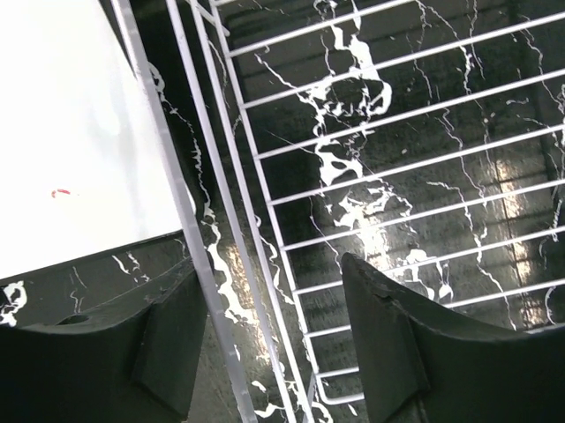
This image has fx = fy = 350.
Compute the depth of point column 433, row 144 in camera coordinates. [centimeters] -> 22.1 cm
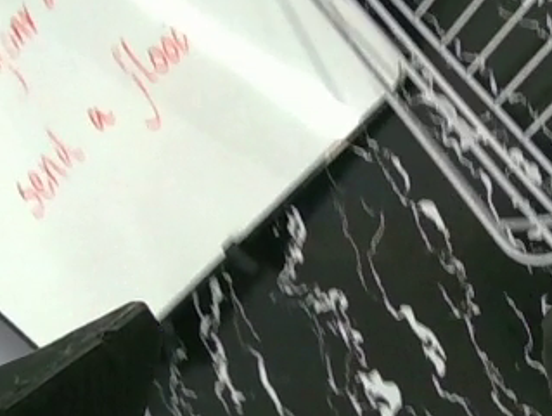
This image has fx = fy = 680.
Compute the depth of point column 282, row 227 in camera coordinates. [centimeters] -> 54.7 cm
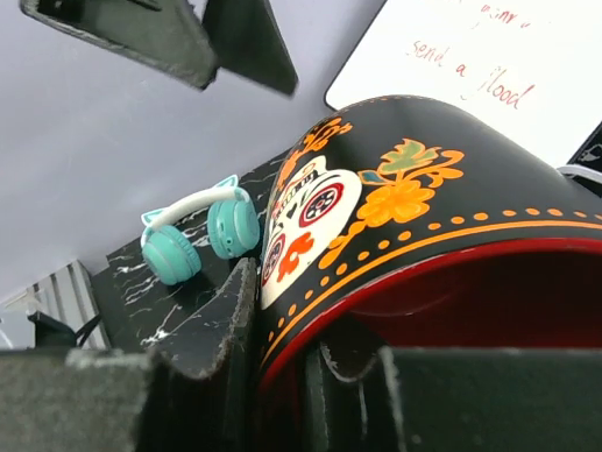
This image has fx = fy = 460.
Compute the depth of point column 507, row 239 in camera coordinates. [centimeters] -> 7.7 cm
